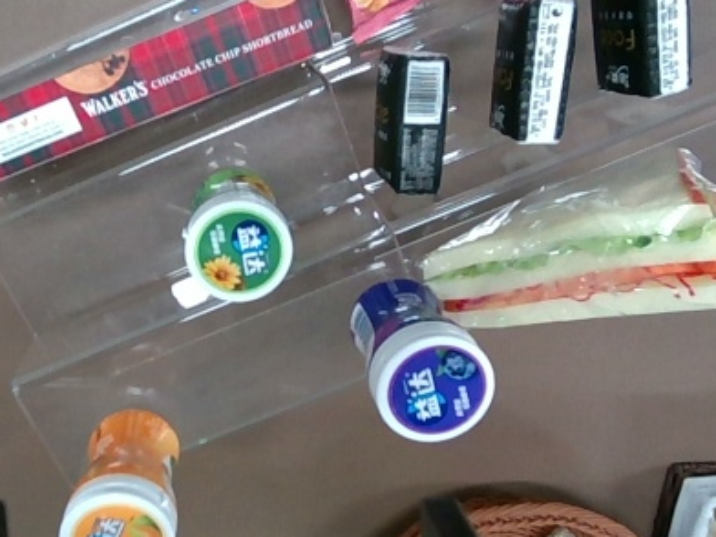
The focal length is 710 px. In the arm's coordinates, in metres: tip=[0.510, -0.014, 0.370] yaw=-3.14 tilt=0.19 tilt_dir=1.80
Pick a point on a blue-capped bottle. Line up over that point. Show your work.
Blue-capped bottle: pixel (424, 366)
Spot straight below the gripper: (228, 245)
Gap right in the picture: about 0.085 m
Gap up in the picture: about -0.041 m
Picture right, in the arm's axes = (cos(yaw), sin(yaw)) = (cos(-3.14), sin(-3.14)) = (-1.000, -0.002)
Picture up, in the arm's axes = (-sin(yaw), cos(yaw)) = (0.002, -1.000)
Move = gap right * picture right + gap up * picture up = 0.085 * (-1.000, -0.002) + (-0.041) * (0.002, -1.000) = (-0.085, 0.041) m
Target = tip + move = (0.510, -0.014) + (-0.085, 0.041) = (0.425, 0.027) m
Distance to move = sqrt((-0.085)^2 + 0.041^2) = 0.094 m
Lined up to begin with (within 0.02 m)? 0.094 >= 0.02, so no
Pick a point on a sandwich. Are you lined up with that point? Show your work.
Sandwich: pixel (596, 251)
Spot straight below the gripper: (228, 245)
Gap right in the picture: about 0.162 m
Gap up in the picture: about 0.006 m
Picture right, in the arm's axes = (cos(yaw), sin(yaw)) = (cos(-3.14), sin(-3.14)) = (-1.000, -0.002)
Picture up, in the arm's axes = (-sin(yaw), cos(yaw)) = (0.002, -1.000)
Move = gap right * picture right + gap up * picture up = 0.162 * (-1.000, -0.002) + 0.006 * (0.002, -1.000) = (-0.162, -0.006) m
Target = tip + move = (0.510, -0.014) + (-0.162, -0.006) = (0.348, -0.020) m
Distance to move = sqrt((-0.162)^2 + (-0.006)^2) = 0.162 m
Lined up (within 0.02 m)? 0.162 >= 0.02, so no
